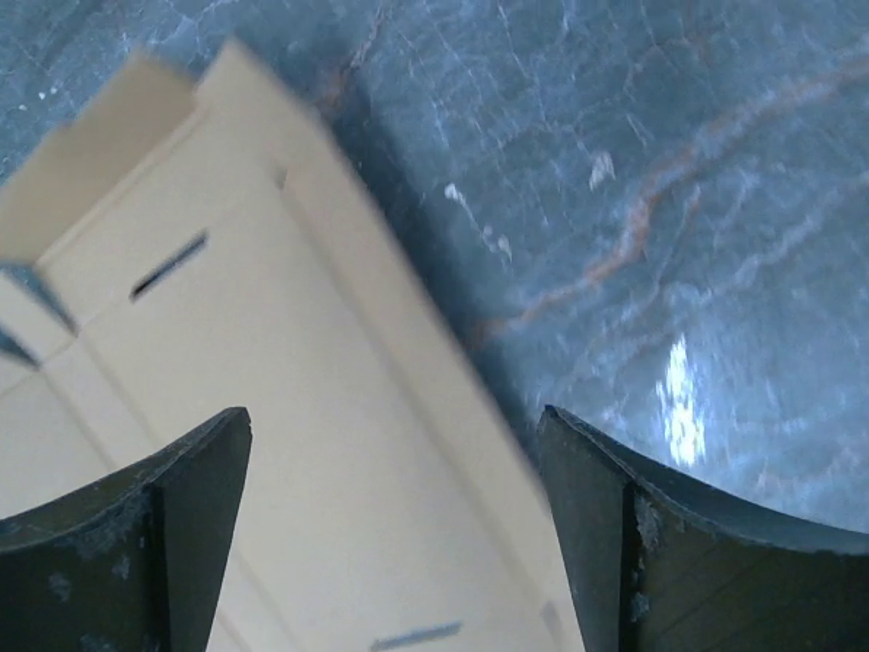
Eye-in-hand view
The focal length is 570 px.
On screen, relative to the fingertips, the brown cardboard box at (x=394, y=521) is lower.
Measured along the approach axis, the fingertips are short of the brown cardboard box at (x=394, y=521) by 0.017 m.
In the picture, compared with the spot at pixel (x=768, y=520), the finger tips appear higher.
